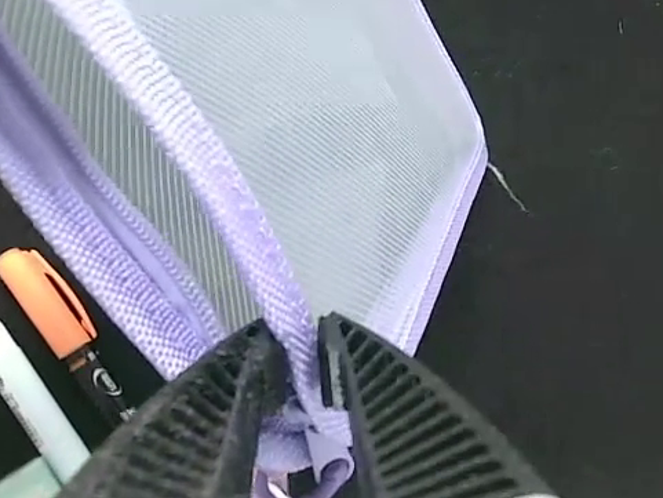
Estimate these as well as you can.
does the point at <33, 323> exceed 30 cm in distance from the camera
Answer:
No
Which is at a greater distance from the camera, the point at <44, 289> or the point at <564, 207>?
Answer:
That's the point at <564, 207>.
The point at <648, 249>: more than 10 cm from the lens or not?
Answer:
Yes
depth of the point at <651, 355>
Report lengths in cm. Roughly is fine.
Answer:
It's roughly 30 cm from the lens.
Which is the closer of the two, the point at <509, 293> or the point at <332, 363>?
Answer:
That would be the point at <332, 363>.
